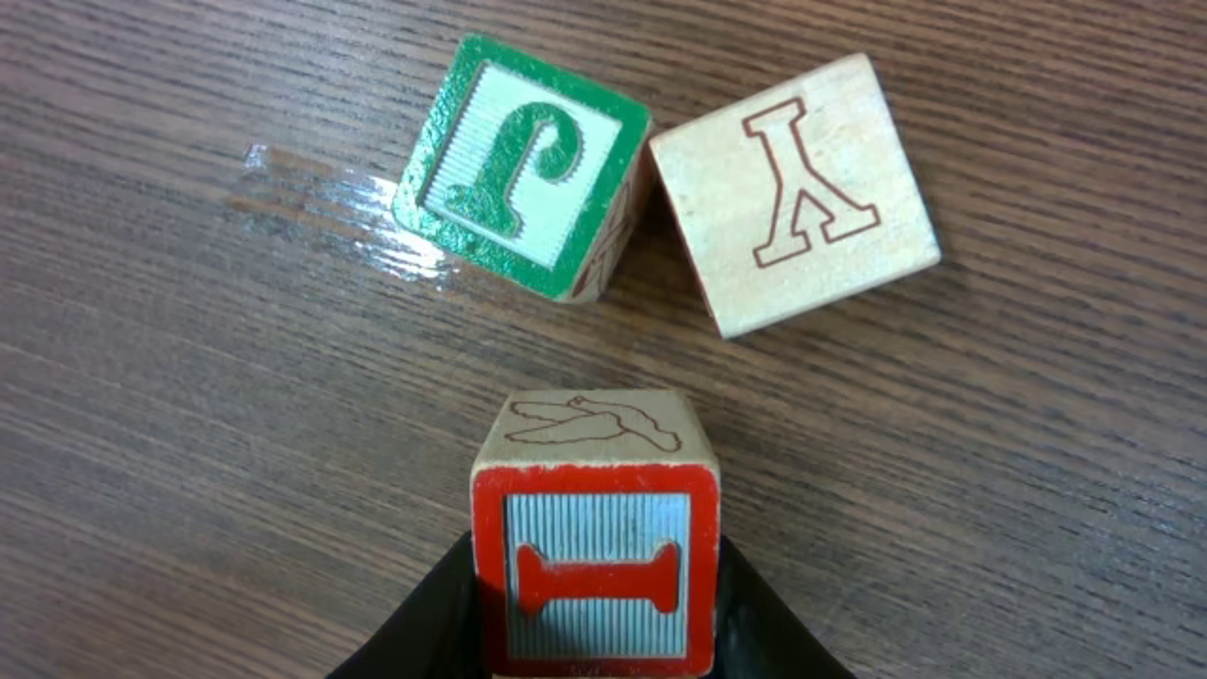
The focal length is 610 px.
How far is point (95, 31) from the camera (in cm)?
12.8
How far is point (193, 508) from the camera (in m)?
0.131
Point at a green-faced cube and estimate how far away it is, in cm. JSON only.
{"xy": [525, 178], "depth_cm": 8.6}
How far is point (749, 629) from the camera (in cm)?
6.4
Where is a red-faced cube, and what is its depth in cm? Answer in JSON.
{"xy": [596, 478], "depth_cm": 7.2}
